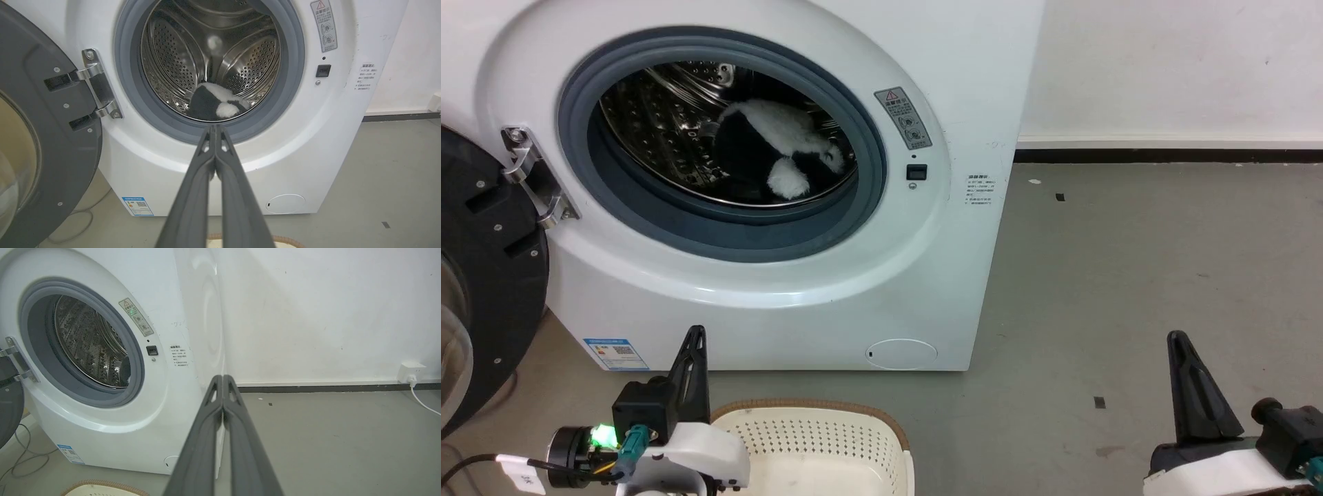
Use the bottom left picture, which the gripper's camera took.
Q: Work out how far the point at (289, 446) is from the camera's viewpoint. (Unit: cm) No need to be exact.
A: about 67 cm
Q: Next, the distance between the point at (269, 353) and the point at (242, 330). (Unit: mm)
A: about 181 mm
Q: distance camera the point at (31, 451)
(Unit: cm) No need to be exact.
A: about 78 cm
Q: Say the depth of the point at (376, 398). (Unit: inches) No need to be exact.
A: about 32 in
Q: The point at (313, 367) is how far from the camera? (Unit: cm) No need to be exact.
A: about 86 cm
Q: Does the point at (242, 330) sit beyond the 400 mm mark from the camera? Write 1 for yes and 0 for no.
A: 1
